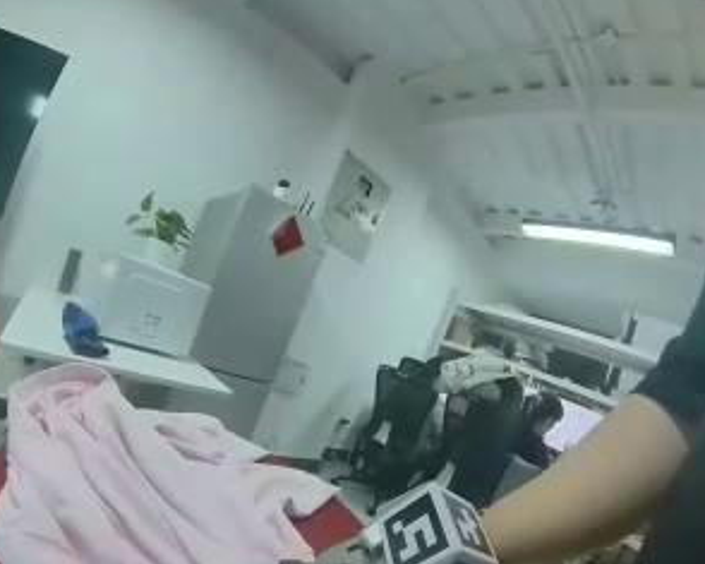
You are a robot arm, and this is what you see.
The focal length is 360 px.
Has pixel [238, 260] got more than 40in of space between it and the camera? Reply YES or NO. YES
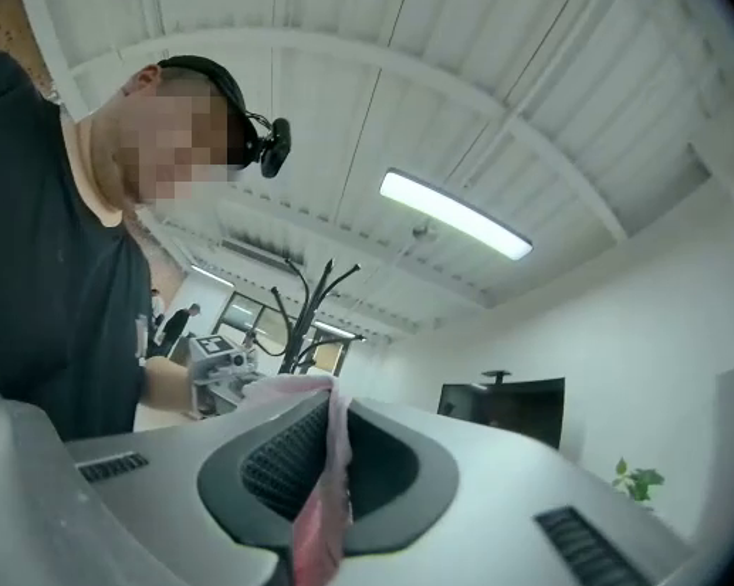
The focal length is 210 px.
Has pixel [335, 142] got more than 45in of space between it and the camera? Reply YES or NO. YES
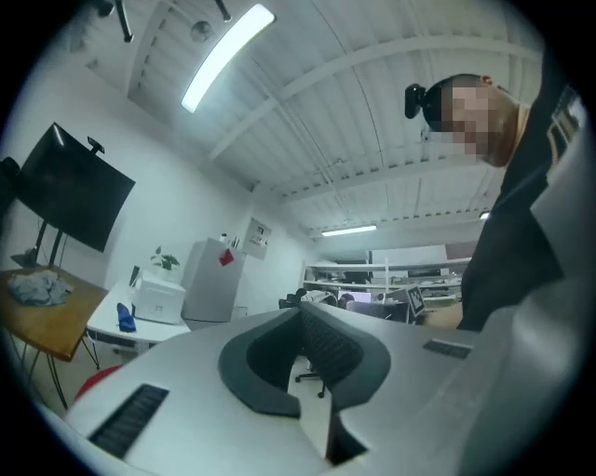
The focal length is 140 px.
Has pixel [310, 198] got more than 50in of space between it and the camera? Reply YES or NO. YES
